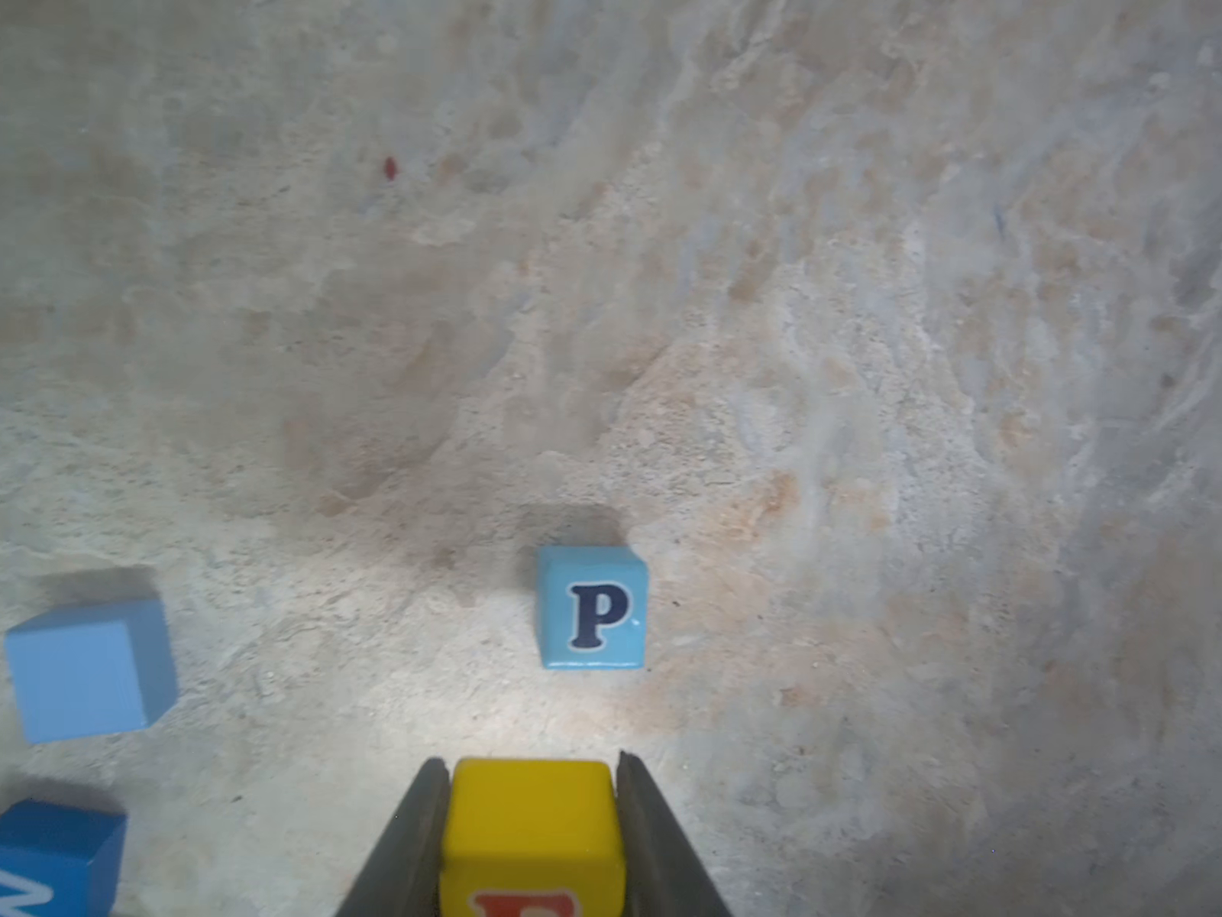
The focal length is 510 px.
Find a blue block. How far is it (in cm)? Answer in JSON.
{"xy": [590, 581], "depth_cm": 13.4}
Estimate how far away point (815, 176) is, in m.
0.142
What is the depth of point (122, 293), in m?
0.130
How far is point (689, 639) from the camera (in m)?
0.158
